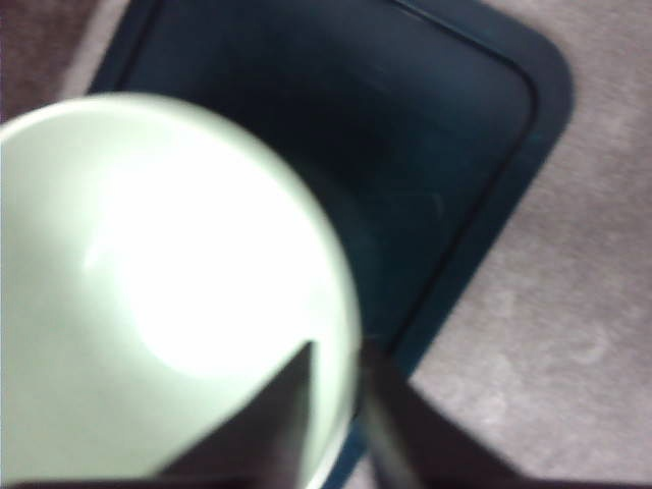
i need the depth for the spot at pixel (546, 49)
Measure in millimeters. Roughly is fine. Reply in plain English. Relative to the camera, the spot at pixel (546, 49) sits at a depth of 150mm.
What is the depth value of the bowl located at (174, 276) (millimeters)? Roughly is fine. Reply in plain English. By my estimate, the bowl located at (174, 276) is 167mm from the camera.
